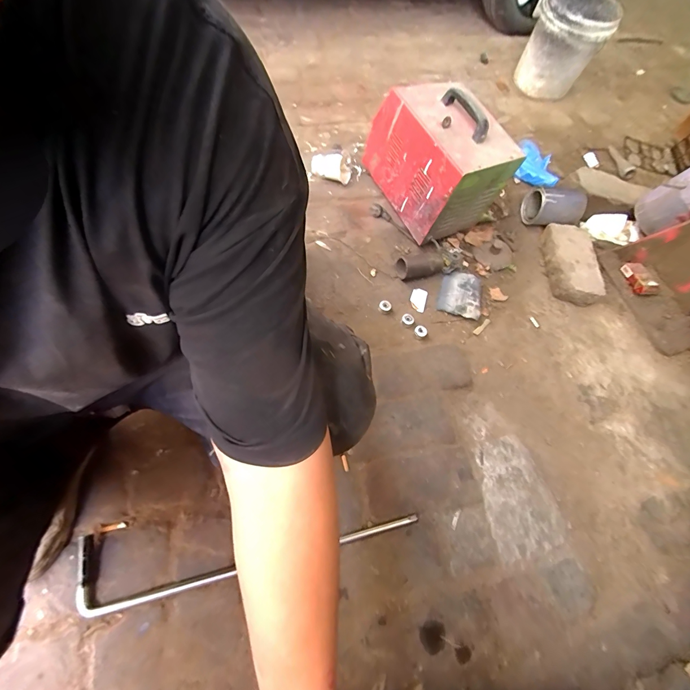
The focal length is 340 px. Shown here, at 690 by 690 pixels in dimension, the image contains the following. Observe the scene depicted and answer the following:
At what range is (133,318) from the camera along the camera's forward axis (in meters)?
0.233

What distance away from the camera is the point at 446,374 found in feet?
2.647

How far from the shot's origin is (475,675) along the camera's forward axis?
0.566m

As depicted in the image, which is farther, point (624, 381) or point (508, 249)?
point (508, 249)

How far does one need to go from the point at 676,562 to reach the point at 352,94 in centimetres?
160.9

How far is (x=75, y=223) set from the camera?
0.553 feet

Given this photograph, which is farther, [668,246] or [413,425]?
[668,246]

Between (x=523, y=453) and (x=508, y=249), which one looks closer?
(x=523, y=453)

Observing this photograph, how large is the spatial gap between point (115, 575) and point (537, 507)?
80.2cm

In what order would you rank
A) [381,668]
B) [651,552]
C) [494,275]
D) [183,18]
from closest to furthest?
1. [183,18]
2. [381,668]
3. [651,552]
4. [494,275]

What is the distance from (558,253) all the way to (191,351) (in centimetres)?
103.5

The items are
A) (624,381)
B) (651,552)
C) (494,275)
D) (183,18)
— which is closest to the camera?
(183,18)

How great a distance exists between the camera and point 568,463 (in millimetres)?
754

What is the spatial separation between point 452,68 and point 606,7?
0.480m

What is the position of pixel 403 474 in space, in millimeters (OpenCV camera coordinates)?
(120, 265, 695)

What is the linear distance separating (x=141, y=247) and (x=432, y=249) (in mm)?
880

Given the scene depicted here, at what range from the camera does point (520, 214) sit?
3.511ft

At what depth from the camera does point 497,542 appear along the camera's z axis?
667 mm

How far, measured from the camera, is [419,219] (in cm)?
91.1

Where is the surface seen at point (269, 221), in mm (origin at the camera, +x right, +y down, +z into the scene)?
(-44, -72, 196)

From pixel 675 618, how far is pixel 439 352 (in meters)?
0.655

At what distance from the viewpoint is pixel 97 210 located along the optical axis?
169mm

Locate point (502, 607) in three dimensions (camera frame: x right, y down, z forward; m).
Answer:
(0.285, 0.476, 0.615)
